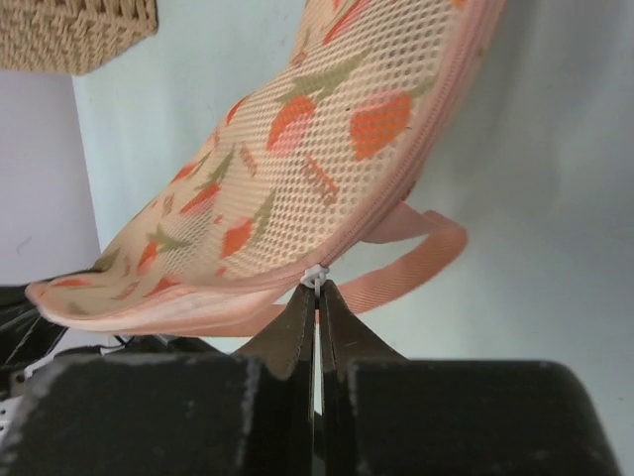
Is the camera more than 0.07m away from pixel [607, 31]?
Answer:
Yep.
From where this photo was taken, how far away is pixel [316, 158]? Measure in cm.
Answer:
14.5cm.
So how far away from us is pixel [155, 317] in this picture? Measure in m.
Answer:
0.179m.
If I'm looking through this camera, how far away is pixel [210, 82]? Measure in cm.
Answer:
34.9cm.
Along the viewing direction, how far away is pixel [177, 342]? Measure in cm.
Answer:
51.8cm.
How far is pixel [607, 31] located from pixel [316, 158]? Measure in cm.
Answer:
11.6cm.
